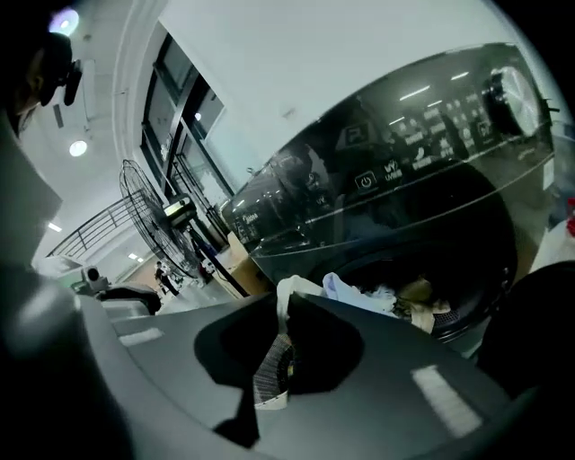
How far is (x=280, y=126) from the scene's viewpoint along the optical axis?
77.8cm

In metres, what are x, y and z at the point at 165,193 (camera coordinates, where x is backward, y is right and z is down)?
(-2.903, -3.177, -0.873)

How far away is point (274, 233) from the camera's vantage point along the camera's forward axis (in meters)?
0.223

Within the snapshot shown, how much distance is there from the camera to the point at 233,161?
5.011 ft

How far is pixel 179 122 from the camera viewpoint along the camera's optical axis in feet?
4.622

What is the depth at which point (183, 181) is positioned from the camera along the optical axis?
2176 mm

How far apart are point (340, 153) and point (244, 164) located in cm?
160.1

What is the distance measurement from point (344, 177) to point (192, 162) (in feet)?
8.344

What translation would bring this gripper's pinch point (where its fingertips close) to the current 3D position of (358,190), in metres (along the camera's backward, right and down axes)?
(-0.014, 0.080, -0.088)

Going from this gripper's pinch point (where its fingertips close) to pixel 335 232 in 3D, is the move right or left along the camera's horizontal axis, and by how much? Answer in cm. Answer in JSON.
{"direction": "right", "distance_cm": 7.0}

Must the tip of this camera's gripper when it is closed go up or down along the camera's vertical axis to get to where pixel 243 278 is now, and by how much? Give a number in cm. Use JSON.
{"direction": "down", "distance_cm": 38.7}

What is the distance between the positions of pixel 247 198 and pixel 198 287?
3.605 m

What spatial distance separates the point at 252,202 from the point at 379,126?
18.9 centimetres

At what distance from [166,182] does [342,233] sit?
12.876 ft

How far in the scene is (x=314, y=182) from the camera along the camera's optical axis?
141mm

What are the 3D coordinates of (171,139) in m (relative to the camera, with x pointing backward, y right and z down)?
(-1.664, -1.922, -1.473)

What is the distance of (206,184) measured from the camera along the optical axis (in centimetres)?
196.4

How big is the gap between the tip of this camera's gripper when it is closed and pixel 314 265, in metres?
0.127

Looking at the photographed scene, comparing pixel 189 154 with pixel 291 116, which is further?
pixel 189 154

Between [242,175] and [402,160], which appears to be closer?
[402,160]

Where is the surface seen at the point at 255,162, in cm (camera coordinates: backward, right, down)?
(-139.7, -31.4, -70.6)

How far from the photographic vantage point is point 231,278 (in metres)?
0.808

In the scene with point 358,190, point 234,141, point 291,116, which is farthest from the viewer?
point 234,141

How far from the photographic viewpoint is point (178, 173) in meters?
2.140

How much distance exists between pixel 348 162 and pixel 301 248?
139 mm

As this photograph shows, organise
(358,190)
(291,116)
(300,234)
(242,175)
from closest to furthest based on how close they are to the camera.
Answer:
(358,190), (300,234), (291,116), (242,175)

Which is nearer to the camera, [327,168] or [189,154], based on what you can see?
[327,168]
